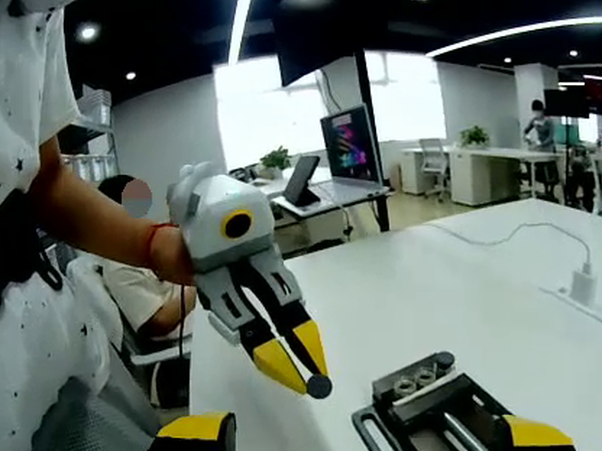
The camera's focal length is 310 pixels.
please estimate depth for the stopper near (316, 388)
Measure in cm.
19.4cm.
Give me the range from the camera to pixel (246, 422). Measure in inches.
11.3in.
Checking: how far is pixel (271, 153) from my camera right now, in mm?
3246mm.
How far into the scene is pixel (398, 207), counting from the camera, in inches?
149.2in.
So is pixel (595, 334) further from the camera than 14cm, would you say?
Yes.
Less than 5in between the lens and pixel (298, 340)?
No.
